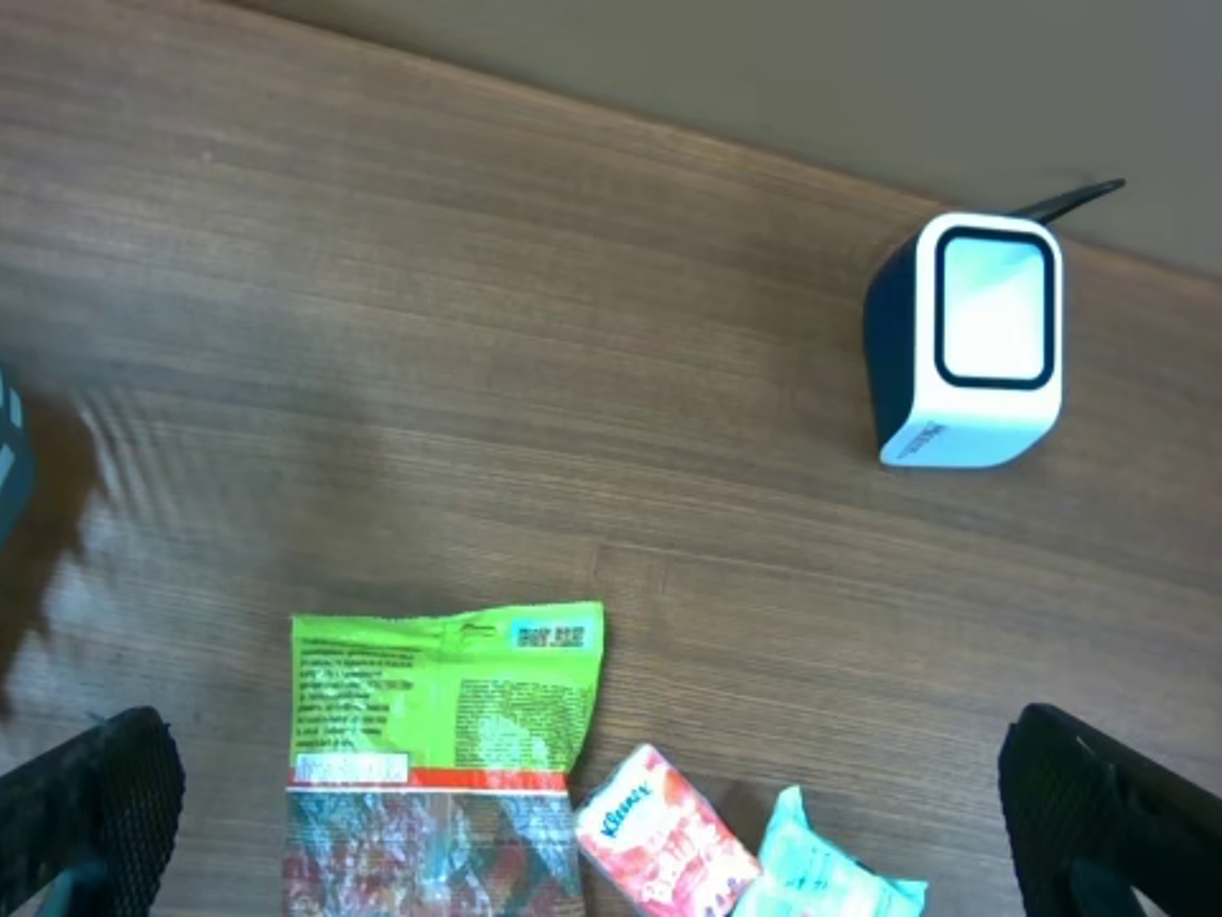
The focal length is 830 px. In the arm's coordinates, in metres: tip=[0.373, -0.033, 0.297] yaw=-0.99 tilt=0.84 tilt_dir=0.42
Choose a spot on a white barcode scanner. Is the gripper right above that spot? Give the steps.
White barcode scanner: at (963, 301)
Where the gripper would land: (468, 771)
Gap right in the picture ≈ 0.238 m
Gap up in the picture ≈ 0.231 m
Picture right, in the arm's axes = (cos(yaw), sin(yaw)) = (cos(-0.99), sin(-0.99)) = (0.549, -0.836)
Picture up, in the arm's axes = (-sin(yaw), cos(yaw)) = (0.836, 0.549)
Move = gap right × picture right + gap up × picture up = 0.238 × (0.549, -0.836) + 0.231 × (0.836, 0.549) = (0.324, -0.072) m
Target = tip + move = (0.373, -0.033) + (0.324, -0.072) = (0.697, -0.105) m
Length of the move = √(0.324² + (-0.072)²) = 0.332 m
Lined up (within 0.02 m)? 0.332 ≥ 0.02, so no
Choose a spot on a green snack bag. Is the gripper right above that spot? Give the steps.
Green snack bag: at (444, 701)
Where the gripper would land: (468, 771)
Gap right in the picture ≈ -0.012 m
Gap up in the picture ≈ 0.028 m
Picture right, in the arm's axes = (cos(yaw), sin(yaw)) = (cos(-0.99), sin(-0.99)) = (0.549, -0.836)
Picture up, in the arm's axes = (-sin(yaw), cos(yaw)) = (0.836, 0.549)
Move = gap right × picture right + gap up × picture up = -0.012 × (0.549, -0.836) + 0.028 × (0.836, 0.549) = (0.017, 0.025) m
Target = tip + move = (0.373, -0.033) + (0.017, 0.025) = (0.390, -0.008) m
Length of the move = √(0.017² + 0.025²) = 0.030 m
Lined up (within 0.02 m)? 0.030 ≥ 0.02, so no
